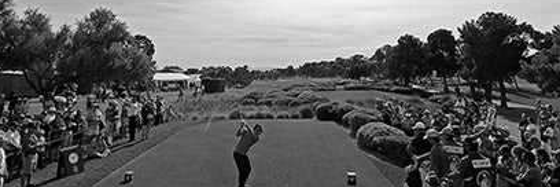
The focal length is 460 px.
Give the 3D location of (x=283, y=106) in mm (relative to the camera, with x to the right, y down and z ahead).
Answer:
(239, 1211, 42812)

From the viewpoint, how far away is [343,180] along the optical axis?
14.1 m

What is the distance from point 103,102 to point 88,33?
5940mm

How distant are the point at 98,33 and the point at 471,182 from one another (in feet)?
114

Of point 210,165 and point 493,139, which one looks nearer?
point 493,139

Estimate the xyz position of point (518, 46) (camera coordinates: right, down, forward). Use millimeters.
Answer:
(30816, -6226, 63415)

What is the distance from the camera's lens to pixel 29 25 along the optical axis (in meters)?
31.5

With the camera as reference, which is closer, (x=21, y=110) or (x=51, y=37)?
(x=21, y=110)

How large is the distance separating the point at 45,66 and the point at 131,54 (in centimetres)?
709

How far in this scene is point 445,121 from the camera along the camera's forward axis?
2065 cm

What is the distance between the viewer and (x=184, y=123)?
96.7 ft

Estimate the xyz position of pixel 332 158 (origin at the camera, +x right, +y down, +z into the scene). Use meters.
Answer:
(1.94, 2.45, 17.50)

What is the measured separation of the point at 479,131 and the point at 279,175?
6.04 meters

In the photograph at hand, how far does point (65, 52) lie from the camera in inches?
1330

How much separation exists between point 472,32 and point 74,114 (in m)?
58.8

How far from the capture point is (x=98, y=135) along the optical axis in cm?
1724

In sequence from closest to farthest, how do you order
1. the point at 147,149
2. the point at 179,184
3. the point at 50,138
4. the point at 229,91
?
the point at 179,184 → the point at 50,138 → the point at 147,149 → the point at 229,91

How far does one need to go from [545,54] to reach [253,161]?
4218 cm

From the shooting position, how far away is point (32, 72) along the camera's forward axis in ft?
109

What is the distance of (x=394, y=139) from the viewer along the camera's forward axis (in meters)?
18.0

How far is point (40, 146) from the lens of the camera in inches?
521

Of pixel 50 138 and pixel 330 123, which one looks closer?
pixel 50 138

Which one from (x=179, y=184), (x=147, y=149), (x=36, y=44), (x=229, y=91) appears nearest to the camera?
(x=179, y=184)
